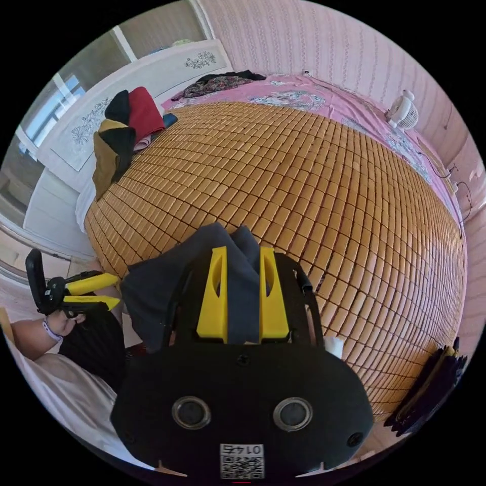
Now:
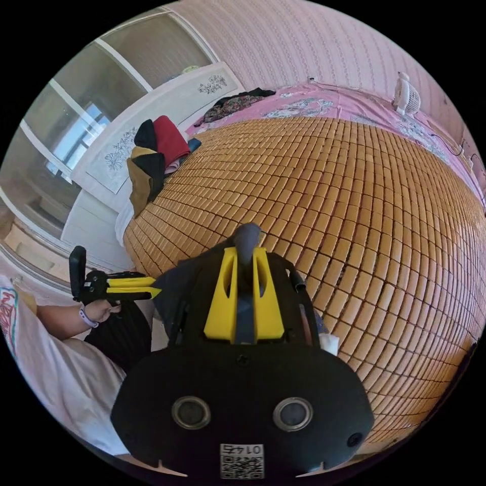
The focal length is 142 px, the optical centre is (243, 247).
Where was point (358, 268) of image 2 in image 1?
[336, 276]
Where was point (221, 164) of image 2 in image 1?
[199, 146]
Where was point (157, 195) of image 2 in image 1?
[123, 175]
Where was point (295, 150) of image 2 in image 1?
[282, 143]
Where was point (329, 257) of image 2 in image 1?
[311, 264]
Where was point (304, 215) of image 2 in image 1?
[288, 217]
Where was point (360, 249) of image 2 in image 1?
[339, 259]
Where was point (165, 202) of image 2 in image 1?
[131, 184]
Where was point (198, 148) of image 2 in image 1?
[173, 124]
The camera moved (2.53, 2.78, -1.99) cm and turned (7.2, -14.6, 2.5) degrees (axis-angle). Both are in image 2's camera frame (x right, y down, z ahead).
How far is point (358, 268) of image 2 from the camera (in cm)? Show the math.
In image 1: (336, 276)
Lens distortion: too large to triangulate
Estimated depth ≈ 16.0 cm
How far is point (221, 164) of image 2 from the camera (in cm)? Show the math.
In image 1: (199, 146)
Lens distortion: too large to triangulate
Estimated depth ≈ 40.1 cm
